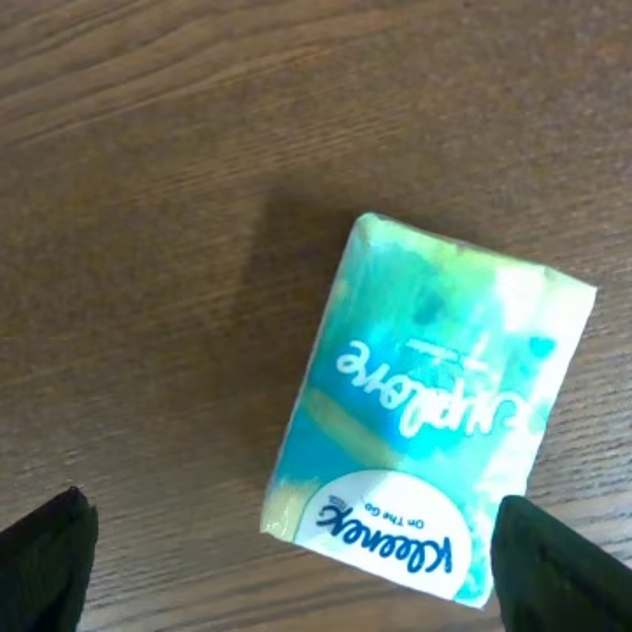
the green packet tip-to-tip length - 7.2 cm
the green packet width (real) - 5.0 cm
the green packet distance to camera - 11.7 cm
